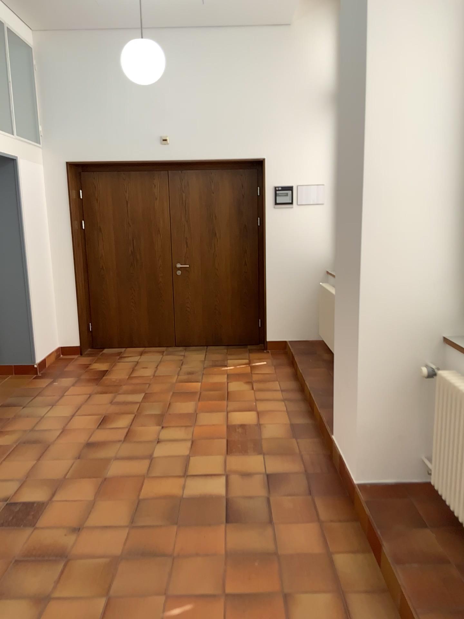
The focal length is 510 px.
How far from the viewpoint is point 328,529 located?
259cm

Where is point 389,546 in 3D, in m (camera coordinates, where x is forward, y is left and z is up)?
(2.28, -0.70, -1.08)

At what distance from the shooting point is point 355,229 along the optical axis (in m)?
2.74

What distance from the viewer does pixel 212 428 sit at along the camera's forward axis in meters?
3.84

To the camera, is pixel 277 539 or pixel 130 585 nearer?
pixel 130 585

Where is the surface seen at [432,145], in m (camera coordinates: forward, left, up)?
(2.56, -1.00, 0.78)

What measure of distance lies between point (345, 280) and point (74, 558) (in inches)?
77.8

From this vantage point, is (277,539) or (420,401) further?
(420,401)

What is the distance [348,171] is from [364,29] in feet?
2.20

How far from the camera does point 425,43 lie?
247 cm

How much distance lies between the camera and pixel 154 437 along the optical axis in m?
3.68

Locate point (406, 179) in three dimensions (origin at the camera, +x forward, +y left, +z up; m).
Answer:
(2.58, -0.88, 0.62)

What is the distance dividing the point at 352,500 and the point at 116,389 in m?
2.58

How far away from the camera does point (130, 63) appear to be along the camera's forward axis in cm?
421

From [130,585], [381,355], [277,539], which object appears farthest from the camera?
[381,355]

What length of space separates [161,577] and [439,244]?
2.09 metres

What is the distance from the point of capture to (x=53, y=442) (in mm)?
3605

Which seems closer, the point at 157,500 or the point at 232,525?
the point at 232,525

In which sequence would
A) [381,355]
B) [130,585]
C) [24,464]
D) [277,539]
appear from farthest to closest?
[24,464], [381,355], [277,539], [130,585]

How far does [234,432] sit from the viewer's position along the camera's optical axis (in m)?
3.74

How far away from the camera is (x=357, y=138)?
2602 millimetres

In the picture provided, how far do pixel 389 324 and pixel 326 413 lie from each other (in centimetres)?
146

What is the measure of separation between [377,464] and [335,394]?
44 centimetres
